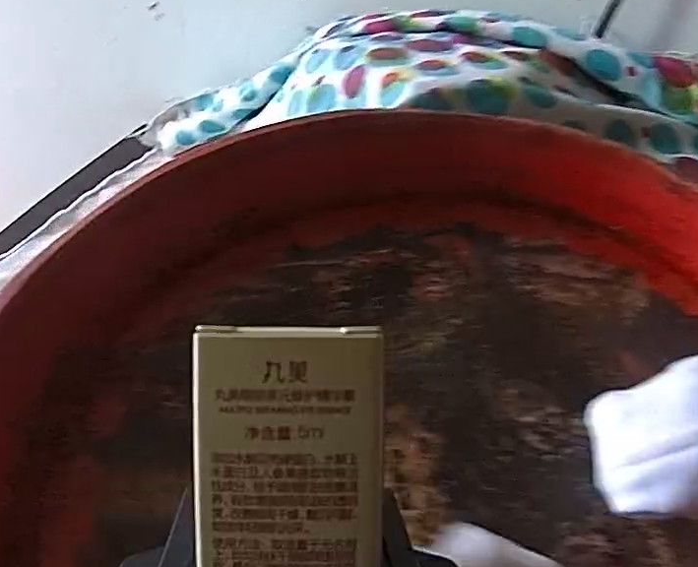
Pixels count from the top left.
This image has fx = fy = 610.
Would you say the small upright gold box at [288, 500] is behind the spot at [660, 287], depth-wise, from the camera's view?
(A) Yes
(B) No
B
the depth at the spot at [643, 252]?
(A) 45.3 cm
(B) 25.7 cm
B
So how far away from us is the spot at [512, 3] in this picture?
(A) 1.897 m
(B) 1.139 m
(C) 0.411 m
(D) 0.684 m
C
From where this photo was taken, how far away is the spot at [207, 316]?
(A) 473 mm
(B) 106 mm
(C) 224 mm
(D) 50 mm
C
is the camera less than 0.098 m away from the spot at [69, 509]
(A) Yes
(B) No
B
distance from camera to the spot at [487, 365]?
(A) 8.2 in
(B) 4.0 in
A
